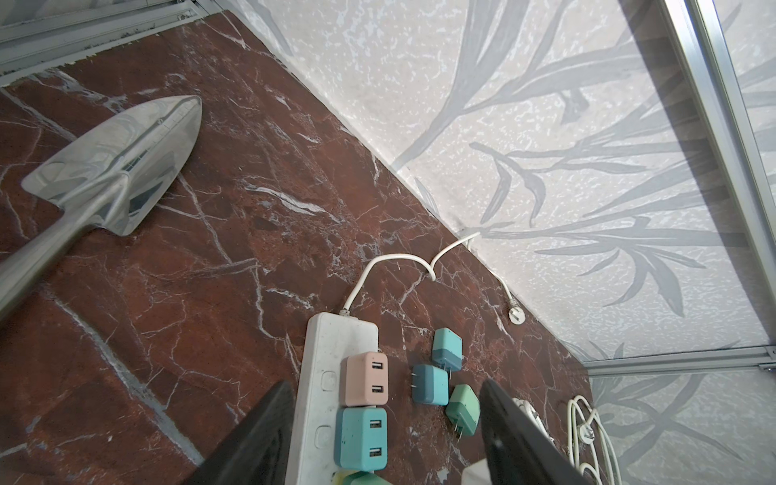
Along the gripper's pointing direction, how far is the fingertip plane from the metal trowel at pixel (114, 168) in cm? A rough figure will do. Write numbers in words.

sixteen centimetres

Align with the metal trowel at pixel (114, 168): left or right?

left

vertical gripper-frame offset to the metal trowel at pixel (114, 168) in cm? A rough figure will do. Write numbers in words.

four centimetres up

